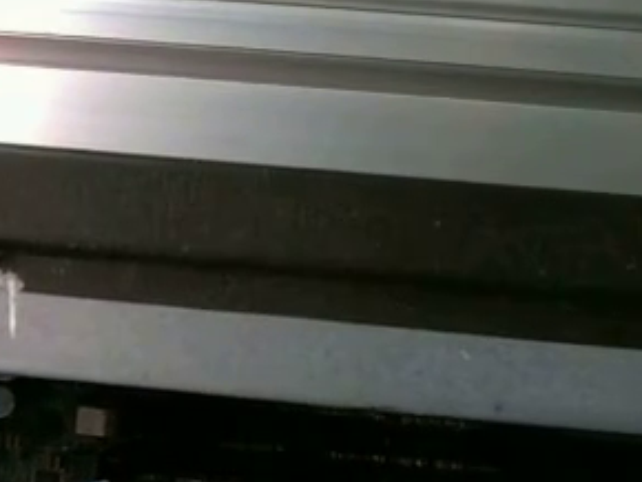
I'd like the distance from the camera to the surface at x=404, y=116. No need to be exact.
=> 25 cm.
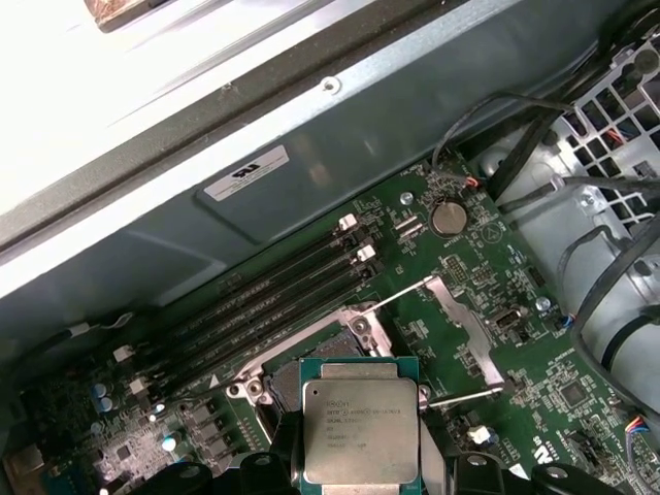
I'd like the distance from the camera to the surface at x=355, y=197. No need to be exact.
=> 25 cm.
